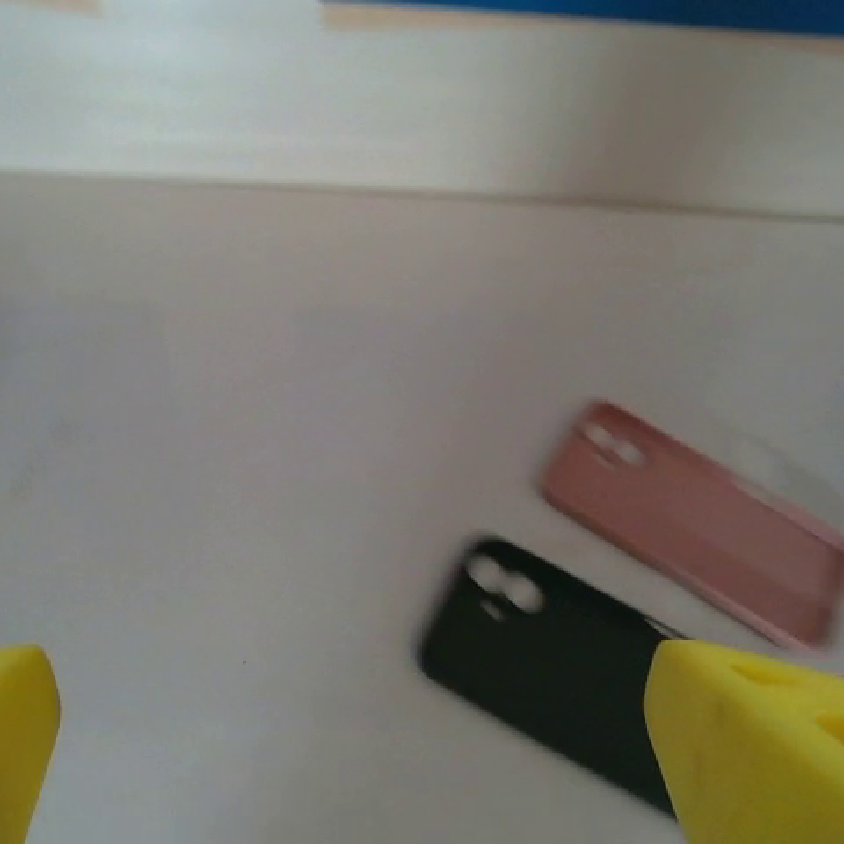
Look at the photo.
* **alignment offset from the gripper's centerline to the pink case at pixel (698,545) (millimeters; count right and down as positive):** [177, 134]
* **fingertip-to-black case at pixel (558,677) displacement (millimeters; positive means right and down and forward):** [92, 157, 152]
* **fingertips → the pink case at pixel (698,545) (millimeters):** 310
